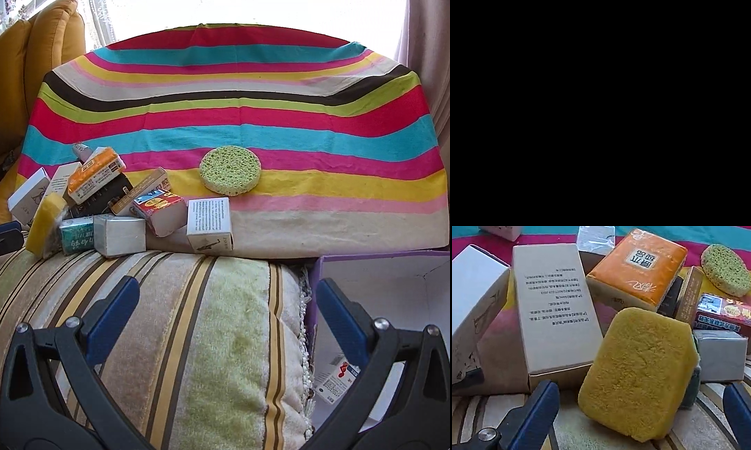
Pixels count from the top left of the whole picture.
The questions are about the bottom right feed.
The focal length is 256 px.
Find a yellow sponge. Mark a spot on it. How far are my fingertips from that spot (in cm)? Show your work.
Where the fingertips would meet: at (639, 380), depth ~ 13.1 cm
Yellow sponge: at (638, 373), depth ~ 12.4 cm
Ahead = object depth - fingertip depth = 12.4 - 13.1 = -0.7 cm
Right of the fingertips ~ 0.0 cm
Down from the fingertips ~ -0.5 cm
Total distance = sqrt(ahead**2 + right**2 + down**2) = sqrt((-0.7)**2 + 0.0**2 + (-0.5)**2) = 0.9 cm
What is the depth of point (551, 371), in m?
0.131
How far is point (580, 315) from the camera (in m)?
0.154
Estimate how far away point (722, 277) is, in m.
0.289
